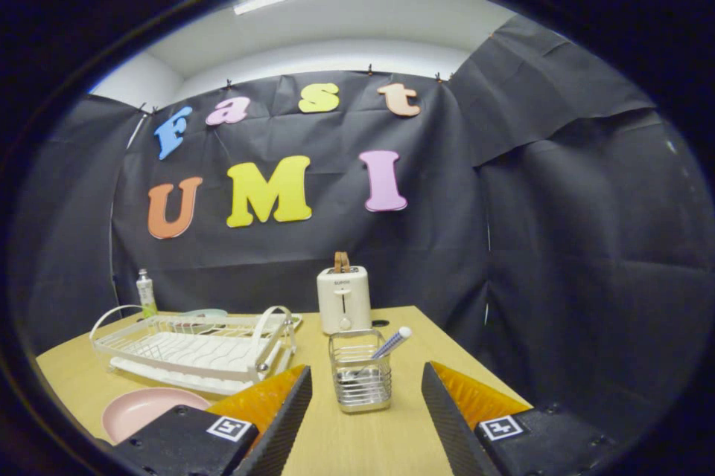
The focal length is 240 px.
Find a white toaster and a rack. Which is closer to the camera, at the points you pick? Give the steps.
White toaster: at (341, 288), depth ≈ 54.0 cm
Rack: at (205, 354), depth ≈ 38.3 cm
Compare the depths: 38.3 < 54.0
Closer to the camera: rack
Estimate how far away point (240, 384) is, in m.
0.255
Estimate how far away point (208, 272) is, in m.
0.796
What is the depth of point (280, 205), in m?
0.816
